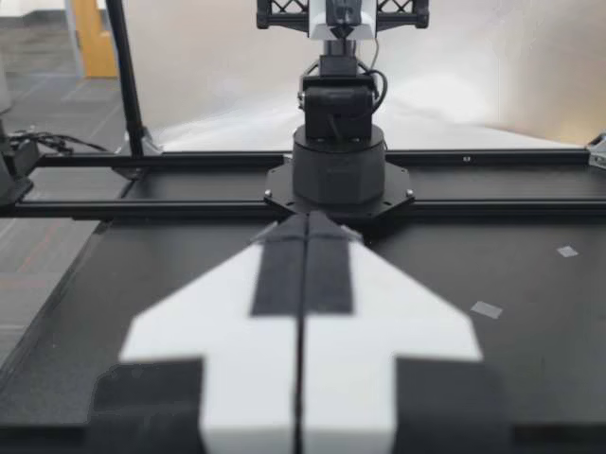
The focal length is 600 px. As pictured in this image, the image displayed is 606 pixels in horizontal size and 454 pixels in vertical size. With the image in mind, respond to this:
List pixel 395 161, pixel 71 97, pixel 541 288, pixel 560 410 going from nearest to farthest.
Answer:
1. pixel 560 410
2. pixel 541 288
3. pixel 395 161
4. pixel 71 97

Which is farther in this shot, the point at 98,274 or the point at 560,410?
the point at 98,274

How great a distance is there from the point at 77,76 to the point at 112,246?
3759 mm

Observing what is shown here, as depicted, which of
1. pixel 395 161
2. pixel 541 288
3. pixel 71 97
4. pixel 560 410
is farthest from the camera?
pixel 71 97

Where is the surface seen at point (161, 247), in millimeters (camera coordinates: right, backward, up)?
(-174, -759, -15)

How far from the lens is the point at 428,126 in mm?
1023

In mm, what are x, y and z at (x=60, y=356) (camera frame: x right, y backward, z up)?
(-231, -580, -116)

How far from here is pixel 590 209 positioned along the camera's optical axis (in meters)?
0.78

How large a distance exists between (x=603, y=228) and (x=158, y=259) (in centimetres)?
55.7

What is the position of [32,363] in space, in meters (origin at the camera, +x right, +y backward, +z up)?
(-0.254, -0.571, -0.122)

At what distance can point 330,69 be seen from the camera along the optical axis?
2.229ft

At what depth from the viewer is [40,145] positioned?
1.05 meters

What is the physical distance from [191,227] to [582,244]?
1.614ft

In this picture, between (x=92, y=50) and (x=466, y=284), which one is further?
(x=92, y=50)

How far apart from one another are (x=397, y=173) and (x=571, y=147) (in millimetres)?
333

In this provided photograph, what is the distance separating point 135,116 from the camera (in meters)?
0.93

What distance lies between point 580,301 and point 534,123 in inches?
18.10

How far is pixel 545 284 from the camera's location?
660 mm

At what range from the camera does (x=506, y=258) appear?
2.320 feet

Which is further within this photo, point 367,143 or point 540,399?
point 367,143

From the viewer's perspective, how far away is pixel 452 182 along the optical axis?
0.87 metres

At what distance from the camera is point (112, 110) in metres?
3.42

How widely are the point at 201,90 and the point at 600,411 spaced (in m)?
0.73
